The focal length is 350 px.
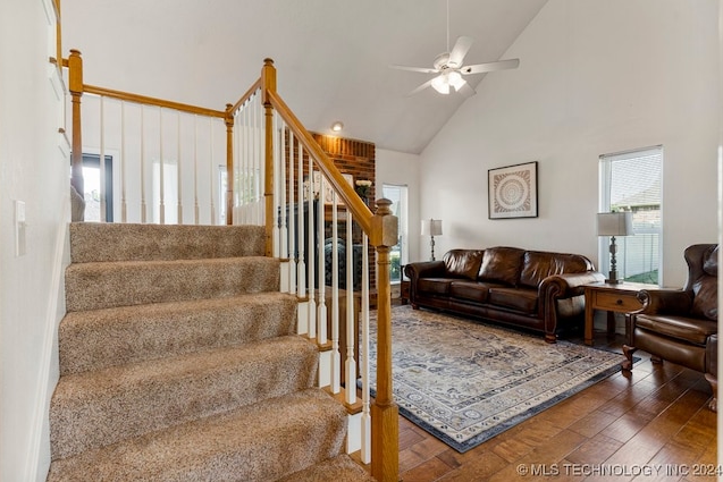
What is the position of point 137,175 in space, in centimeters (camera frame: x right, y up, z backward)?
(-262, 77, -412)

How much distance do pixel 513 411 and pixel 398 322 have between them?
2303mm

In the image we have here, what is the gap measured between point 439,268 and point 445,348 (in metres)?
2.19

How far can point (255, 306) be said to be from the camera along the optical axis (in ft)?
5.69

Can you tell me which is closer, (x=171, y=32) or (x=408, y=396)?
(x=408, y=396)

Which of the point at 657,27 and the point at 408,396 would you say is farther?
the point at 657,27

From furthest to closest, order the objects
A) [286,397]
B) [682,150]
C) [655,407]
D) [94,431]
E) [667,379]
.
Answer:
1. [682,150]
2. [667,379]
3. [655,407]
4. [286,397]
5. [94,431]

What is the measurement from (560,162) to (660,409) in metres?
3.27

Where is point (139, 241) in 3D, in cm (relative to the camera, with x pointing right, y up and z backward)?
(-123, 0, -195)

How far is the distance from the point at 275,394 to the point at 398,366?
5.33 ft

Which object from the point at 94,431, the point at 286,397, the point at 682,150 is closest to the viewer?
the point at 94,431

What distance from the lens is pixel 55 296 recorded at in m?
1.35

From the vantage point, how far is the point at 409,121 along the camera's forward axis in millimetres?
5943

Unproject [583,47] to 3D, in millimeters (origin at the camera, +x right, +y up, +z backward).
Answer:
(2739, 2389, -4336)

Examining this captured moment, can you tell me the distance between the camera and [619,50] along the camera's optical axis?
4.03 metres

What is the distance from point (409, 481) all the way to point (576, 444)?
0.97 m

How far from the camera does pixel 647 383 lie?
2.62m

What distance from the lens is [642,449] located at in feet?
6.02

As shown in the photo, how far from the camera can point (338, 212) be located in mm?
5179

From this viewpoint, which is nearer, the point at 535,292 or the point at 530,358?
the point at 530,358

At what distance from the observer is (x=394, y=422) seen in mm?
1377

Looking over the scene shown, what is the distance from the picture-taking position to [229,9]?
12.0ft

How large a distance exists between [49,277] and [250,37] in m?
3.59
